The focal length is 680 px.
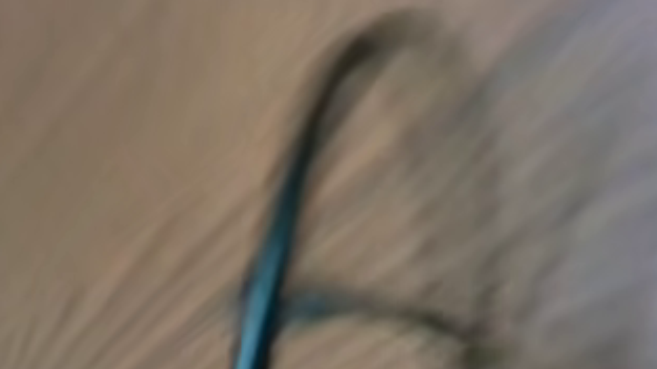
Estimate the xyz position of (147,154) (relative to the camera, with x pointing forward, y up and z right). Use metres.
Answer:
(0.286, 0.013, -0.077)

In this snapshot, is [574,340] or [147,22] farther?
[147,22]

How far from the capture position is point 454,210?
0.188 metres

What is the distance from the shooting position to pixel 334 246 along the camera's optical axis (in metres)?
0.213

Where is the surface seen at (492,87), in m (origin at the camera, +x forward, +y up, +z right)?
(0.186, 0.025, 0.041)

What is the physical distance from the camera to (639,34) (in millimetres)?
165

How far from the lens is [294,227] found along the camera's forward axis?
22.5 centimetres

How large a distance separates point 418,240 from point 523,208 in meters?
0.031

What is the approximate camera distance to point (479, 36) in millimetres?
190

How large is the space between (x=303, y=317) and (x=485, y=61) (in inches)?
3.70

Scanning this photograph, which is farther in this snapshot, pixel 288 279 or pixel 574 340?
pixel 288 279

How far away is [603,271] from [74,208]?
24.9cm

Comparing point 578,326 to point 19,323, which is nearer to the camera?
point 578,326

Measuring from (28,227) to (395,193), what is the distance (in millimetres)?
243

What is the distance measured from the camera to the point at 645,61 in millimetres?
163

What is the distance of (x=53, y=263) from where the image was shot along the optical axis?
33.4 cm

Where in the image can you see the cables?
[255,298]

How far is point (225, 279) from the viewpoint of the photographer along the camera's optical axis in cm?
24.5
